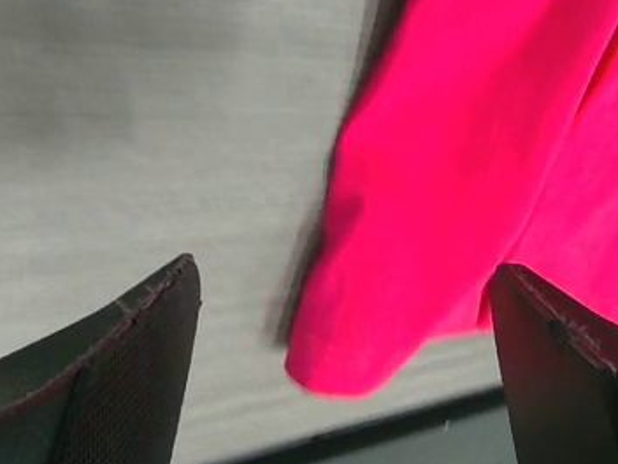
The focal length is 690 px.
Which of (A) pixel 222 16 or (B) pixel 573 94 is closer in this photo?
(A) pixel 222 16

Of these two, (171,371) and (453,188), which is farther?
(453,188)

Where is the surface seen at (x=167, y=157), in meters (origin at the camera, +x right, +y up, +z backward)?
(-0.037, 0.020, -0.185)

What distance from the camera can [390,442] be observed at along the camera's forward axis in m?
0.321

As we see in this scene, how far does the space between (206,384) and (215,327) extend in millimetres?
25

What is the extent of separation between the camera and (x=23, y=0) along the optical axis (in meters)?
0.148

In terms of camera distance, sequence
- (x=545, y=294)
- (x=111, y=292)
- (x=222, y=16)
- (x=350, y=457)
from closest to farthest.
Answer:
(x=545, y=294) < (x=222, y=16) < (x=111, y=292) < (x=350, y=457)

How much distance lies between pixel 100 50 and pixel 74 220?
0.047 meters

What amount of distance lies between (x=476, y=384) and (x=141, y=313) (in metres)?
0.253

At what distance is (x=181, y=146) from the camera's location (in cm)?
18.5

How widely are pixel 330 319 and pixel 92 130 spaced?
0.096 meters

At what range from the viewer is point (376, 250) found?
219mm

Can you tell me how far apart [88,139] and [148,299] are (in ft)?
0.234

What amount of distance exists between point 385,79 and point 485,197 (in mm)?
53

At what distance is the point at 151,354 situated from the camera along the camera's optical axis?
114 millimetres

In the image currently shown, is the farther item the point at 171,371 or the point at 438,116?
the point at 438,116

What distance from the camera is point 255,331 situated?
0.785 ft

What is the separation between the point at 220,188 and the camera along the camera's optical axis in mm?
199

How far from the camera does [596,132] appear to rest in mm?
254

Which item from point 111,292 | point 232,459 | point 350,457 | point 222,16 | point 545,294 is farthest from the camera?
point 350,457

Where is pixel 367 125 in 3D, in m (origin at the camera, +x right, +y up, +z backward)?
(0.018, 0.032, -0.204)

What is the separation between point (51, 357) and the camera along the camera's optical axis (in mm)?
92

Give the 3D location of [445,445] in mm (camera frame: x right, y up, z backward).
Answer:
(68, -106, -348)
